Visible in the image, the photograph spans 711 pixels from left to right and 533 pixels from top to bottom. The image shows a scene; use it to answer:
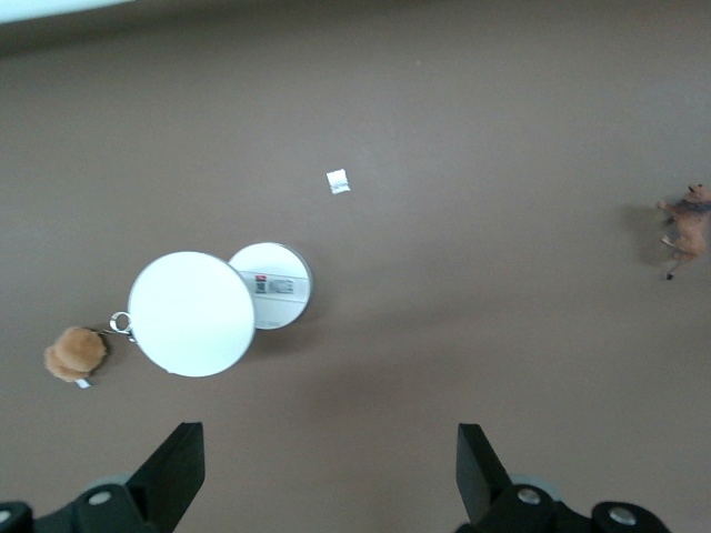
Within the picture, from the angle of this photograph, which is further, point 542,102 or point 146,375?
point 146,375

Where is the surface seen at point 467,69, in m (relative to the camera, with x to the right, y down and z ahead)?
(0.146, -0.273, 0.577)

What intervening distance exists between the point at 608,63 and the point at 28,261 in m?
0.851

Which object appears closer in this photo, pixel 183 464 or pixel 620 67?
pixel 183 464

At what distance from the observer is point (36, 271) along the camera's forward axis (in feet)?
1.999

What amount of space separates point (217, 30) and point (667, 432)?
2.798 feet

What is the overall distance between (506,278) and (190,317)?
42.0 centimetres

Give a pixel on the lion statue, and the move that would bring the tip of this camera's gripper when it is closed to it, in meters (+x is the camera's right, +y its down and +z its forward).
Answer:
[691, 223], offset (0.461, -0.127, 0.414)

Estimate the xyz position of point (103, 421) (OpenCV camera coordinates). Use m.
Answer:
(-0.377, 0.222, 0.630)

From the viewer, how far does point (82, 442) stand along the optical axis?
0.633 meters

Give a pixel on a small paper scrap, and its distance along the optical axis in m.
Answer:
(339,182), 0.594 m

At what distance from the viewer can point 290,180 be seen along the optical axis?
59.4 cm

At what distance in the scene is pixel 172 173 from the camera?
1.949ft

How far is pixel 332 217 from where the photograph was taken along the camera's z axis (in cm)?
59.9

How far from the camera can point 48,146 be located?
1.942 feet

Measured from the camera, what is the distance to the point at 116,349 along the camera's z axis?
0.620m

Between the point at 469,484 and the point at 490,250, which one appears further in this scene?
the point at 490,250

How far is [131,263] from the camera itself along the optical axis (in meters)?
0.607

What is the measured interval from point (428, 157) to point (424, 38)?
15.7 centimetres
